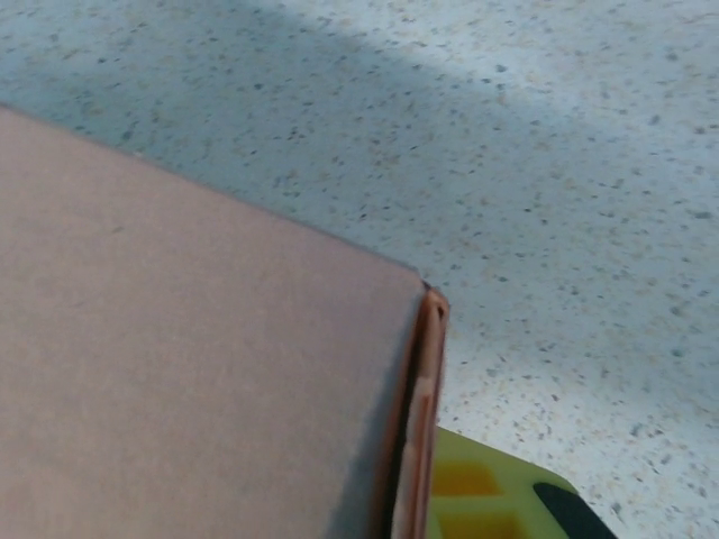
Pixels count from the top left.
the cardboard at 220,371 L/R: left
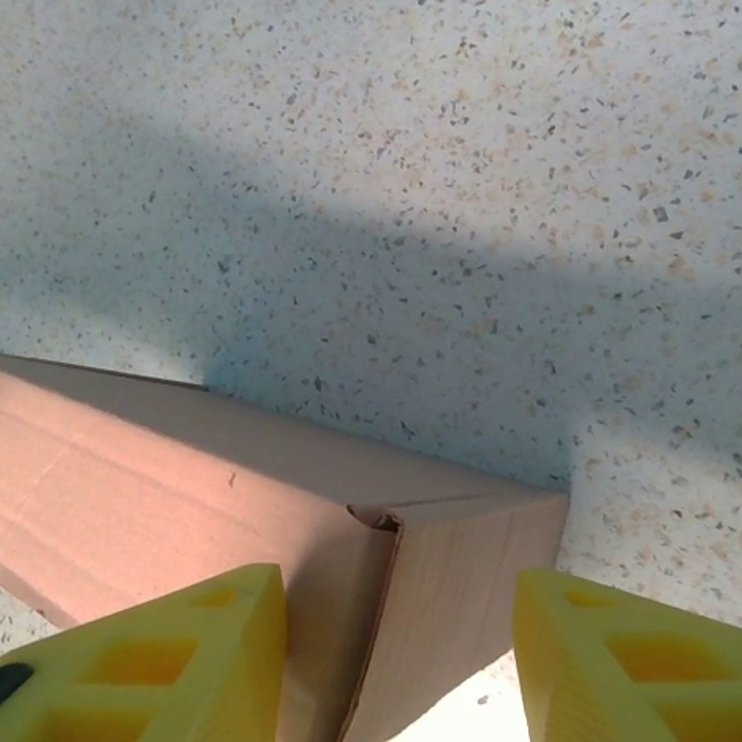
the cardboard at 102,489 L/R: left
